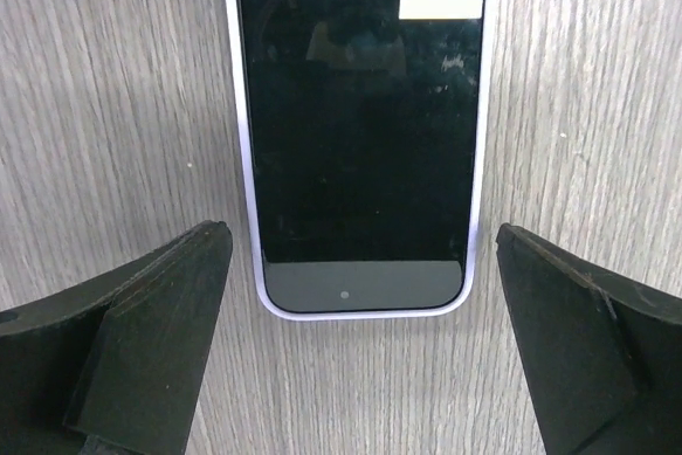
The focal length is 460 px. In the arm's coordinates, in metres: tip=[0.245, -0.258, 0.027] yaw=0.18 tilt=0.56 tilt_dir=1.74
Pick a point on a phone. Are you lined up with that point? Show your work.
Phone: pixel (358, 4)
Spot straight below the gripper: (363, 227)
Gap right in the picture ~ -0.002 m
Gap up in the picture ~ 0.069 m
Picture right, in the arm's axes = (cos(yaw), sin(yaw)) = (cos(0.18), sin(0.18)) = (0.984, 0.179)
Picture up, in the arm's axes = (-sin(yaw), cos(yaw)) = (-0.179, 0.984)
Move = gap right * picture right + gap up * picture up = -0.002 * (0.984, 0.179) + 0.069 * (-0.179, 0.984) = (-0.014, 0.068) m
Target = tip + move = (0.245, -0.258) + (-0.014, 0.068) = (0.231, -0.190) m
Distance to move = sqrt((-0.014)**2 + 0.068**2) = 0.069 m
Lined up (within 0.02 m)? 0.069 >= 0.02, so no
